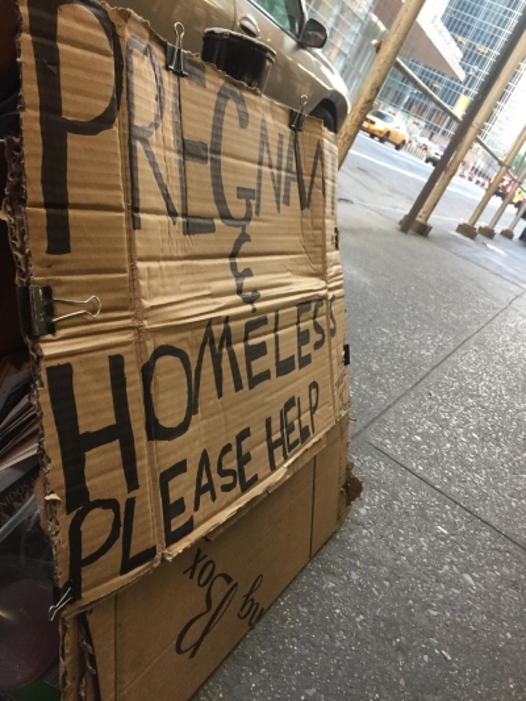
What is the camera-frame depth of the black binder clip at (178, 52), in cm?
88.4
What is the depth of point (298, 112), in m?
1.257
